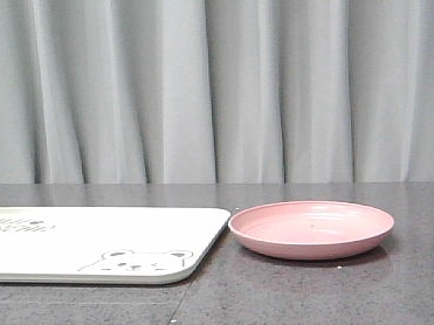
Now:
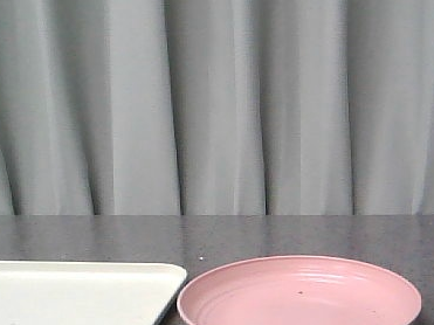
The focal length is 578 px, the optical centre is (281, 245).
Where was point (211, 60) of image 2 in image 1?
[240, 60]
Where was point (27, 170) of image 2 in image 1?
[94, 149]
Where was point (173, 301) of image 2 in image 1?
[226, 224]
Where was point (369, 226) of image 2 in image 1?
[365, 189]
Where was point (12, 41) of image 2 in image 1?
[85, 47]
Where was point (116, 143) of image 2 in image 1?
[166, 126]
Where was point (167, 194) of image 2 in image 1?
[206, 167]
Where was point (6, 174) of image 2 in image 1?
[78, 152]
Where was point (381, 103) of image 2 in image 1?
[375, 93]
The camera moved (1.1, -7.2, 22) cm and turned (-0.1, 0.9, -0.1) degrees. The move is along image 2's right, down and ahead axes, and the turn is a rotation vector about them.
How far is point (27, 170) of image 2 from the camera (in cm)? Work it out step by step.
Match in image 1: (94, 149)
Lens distortion: small
Without the rotation = (94, 149) rotated by (0.1, -0.9, 0.1) degrees = (84, 147)
Disparity in x = 84 - 27 = 57 px
Pixels from centre = 84 - 281 = -197 px
Depth = (focal length * move right - pixels from centre * move ahead) / disparity = (578 * 1.1 - (-197) * 22) / 57 = (635.8 - (-4334)) / 57 = 4969.8 / 57 = 87.2 cm
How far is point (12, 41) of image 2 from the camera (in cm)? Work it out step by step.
Match in image 1: (85, 47)
Lens distortion: small
Without the rotation = (85, 47) rotated by (0.1, -0.9, 0.1) degrees = (75, 44)
Disparity in x = 75 - 12 = 63 px
Pixels from centre = 75 - 281 = -206 px
Depth = (focal length * move right - pixels from centre * move ahead) / disparity = (578 * 1.1 - (-206) * 22) / 63 = (635.8 - (-4532)) / 63 = 5167.8 / 63 = 82.0 cm
